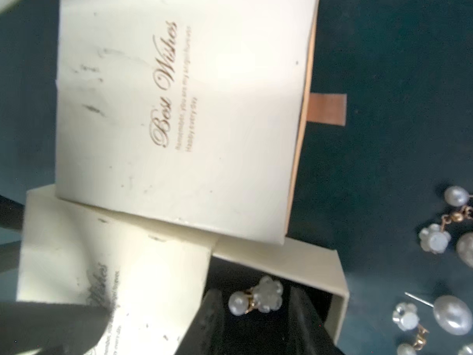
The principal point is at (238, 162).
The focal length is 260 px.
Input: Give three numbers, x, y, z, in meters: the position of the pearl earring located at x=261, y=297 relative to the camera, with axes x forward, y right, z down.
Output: (0.104, 0.007, 0.051)
